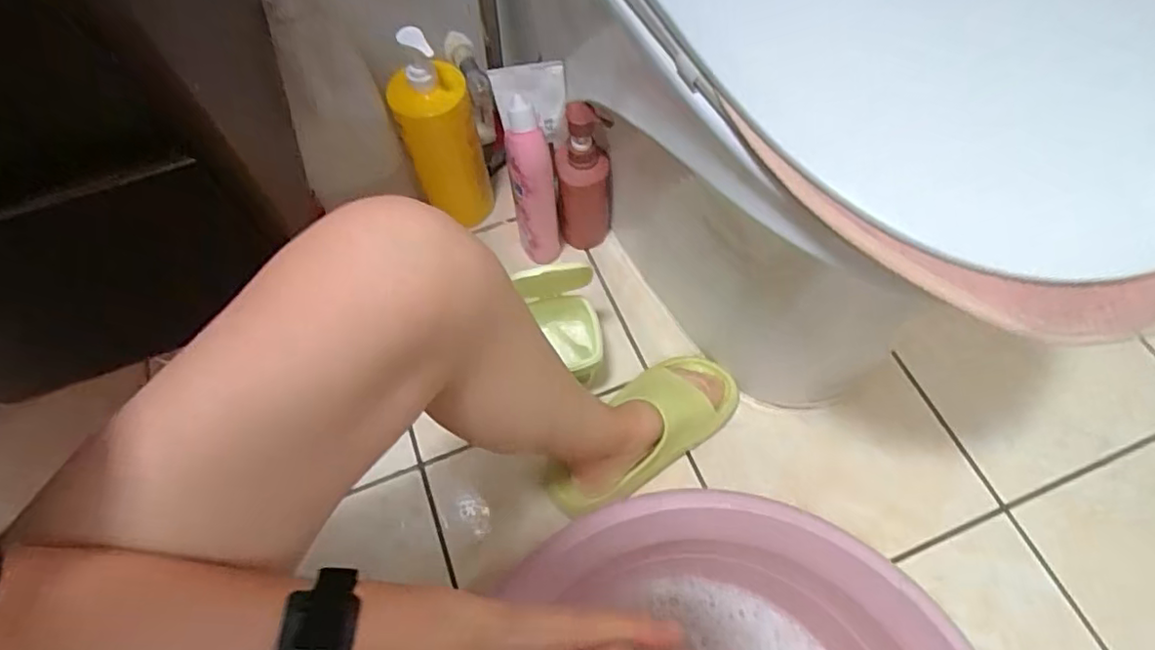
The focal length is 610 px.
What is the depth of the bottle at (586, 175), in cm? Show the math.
Endpoints: (583, 101), (583, 250)
True size ≈ 19.7 cm
Size in pixels = 250 − 101 = 149 px
Depth = focal length × true size / size in pixels = 610 × 19.7 / 149 = 80.7 cm
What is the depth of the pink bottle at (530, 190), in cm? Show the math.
Endpoints: (519, 95), (547, 264)
True size ≈ 21.4 cm
Size in pixels = √((547 − 519)² + (264 − 95)²) = 171 px
Depth = focal length × true size / size in pixels = 610 × 21.4 / 171 = 76.3 cm
